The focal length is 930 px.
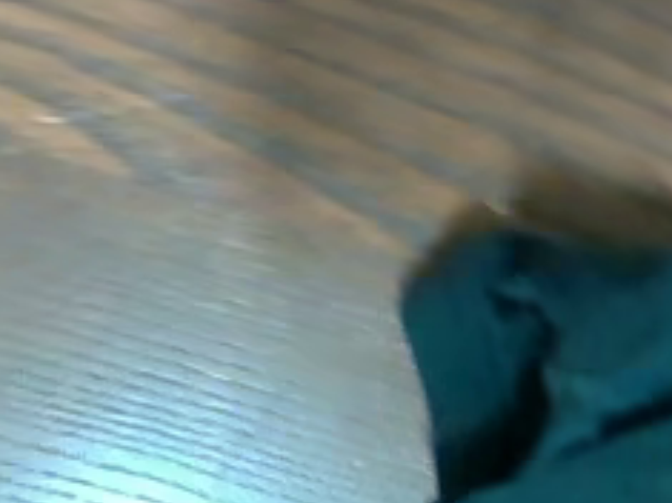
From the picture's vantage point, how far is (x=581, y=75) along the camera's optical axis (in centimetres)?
24.5

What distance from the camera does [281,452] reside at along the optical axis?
245 mm

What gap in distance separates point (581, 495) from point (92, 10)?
173 mm

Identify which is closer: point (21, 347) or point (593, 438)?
point (593, 438)

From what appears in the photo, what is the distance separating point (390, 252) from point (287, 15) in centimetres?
6.8

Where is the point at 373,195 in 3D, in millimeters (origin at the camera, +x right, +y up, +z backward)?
(10, 15, -244)

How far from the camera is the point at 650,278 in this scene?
0.219 m

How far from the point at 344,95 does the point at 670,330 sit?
0.332 ft

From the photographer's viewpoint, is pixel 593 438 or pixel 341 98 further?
pixel 341 98

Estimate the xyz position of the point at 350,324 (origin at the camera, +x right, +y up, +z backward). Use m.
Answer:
(0.004, -0.019, -0.245)

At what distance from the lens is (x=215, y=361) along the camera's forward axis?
244 mm

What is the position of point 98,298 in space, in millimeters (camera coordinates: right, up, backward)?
(-61, -12, -244)

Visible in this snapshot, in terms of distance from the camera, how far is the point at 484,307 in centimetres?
23.2

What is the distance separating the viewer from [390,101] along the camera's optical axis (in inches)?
9.62

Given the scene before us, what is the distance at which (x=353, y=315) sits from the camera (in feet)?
0.803

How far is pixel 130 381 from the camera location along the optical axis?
0.801 ft

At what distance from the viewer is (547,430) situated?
0.703 feet

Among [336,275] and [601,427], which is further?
[336,275]

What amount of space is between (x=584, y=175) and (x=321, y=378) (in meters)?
0.088

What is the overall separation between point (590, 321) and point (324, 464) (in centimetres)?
8.0
